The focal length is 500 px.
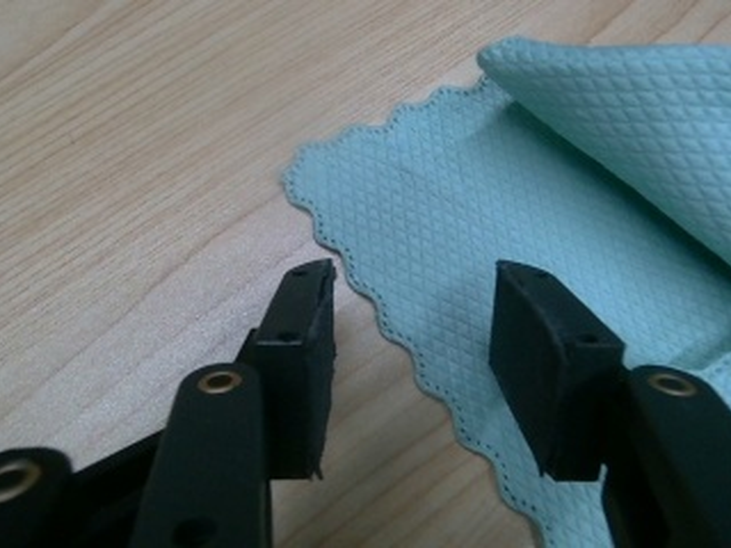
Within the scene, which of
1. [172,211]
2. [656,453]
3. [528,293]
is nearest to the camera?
[656,453]

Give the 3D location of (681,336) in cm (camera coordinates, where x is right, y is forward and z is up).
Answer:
(6.4, 10.0, -1.3)

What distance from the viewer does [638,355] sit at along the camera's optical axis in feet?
0.316

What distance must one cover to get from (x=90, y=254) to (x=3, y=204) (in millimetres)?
28

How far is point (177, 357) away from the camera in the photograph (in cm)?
11.0

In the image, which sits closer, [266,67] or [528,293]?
[528,293]

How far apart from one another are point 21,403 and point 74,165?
0.198 ft

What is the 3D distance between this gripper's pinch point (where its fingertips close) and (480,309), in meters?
0.017

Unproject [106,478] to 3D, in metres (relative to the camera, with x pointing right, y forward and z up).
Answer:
(-0.033, 0.062, -0.026)

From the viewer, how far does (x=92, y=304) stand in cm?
11.5

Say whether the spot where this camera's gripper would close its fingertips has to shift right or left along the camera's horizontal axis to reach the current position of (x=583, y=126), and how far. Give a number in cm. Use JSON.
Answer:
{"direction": "right", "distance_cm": 3.6}

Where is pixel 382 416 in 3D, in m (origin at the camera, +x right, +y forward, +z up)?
(0.004, 0.106, -0.030)

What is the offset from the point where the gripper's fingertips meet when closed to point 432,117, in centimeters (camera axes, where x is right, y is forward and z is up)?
(0.9, 2.0, 5.0)

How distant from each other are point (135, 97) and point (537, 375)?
4.97 inches

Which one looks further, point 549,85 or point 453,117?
point 453,117

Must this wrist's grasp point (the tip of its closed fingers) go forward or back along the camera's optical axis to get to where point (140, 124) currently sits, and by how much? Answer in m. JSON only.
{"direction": "forward", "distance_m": 0.019}

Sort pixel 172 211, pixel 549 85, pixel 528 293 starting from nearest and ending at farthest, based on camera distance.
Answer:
pixel 528 293, pixel 549 85, pixel 172 211

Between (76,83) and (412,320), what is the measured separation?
11.5 cm

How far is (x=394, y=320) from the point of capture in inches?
4.46

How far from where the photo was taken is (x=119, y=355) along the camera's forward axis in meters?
0.110

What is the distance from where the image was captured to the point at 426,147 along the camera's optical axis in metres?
0.130

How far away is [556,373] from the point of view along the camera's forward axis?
0.070 metres

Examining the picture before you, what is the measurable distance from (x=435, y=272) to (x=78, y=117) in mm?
105

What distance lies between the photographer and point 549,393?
7.2 cm

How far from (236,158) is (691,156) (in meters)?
0.102

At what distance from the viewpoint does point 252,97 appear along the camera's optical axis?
13.6 cm

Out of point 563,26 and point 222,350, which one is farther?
point 563,26
